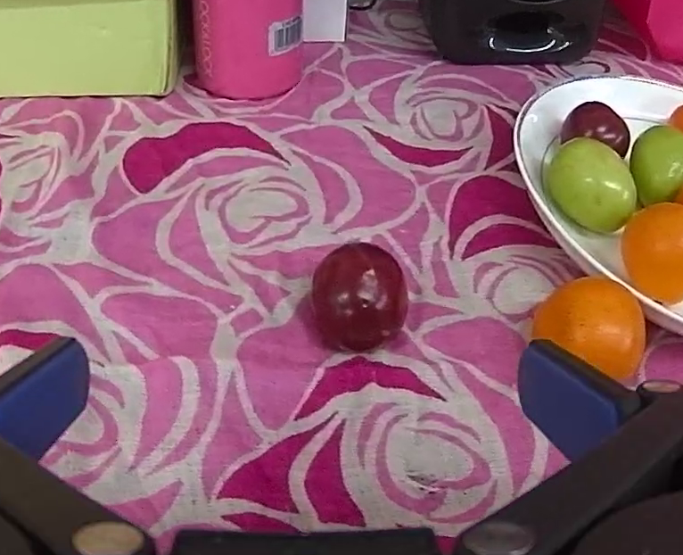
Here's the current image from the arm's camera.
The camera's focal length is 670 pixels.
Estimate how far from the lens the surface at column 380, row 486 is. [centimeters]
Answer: The surface at column 380, row 486 is at a depth of 20.5 cm.
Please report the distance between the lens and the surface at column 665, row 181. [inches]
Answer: Relative to the camera, the surface at column 665, row 181 sits at a depth of 11.6 in.
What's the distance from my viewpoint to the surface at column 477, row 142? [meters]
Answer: In this image, the depth of the surface at column 477, row 142 is roughly 0.342 m.
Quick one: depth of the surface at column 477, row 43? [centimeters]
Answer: The depth of the surface at column 477, row 43 is 39.0 cm.
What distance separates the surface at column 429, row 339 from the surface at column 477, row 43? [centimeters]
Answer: The distance of the surface at column 429, row 339 from the surface at column 477, row 43 is about 22.5 cm.
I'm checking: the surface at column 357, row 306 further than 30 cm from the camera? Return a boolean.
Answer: false
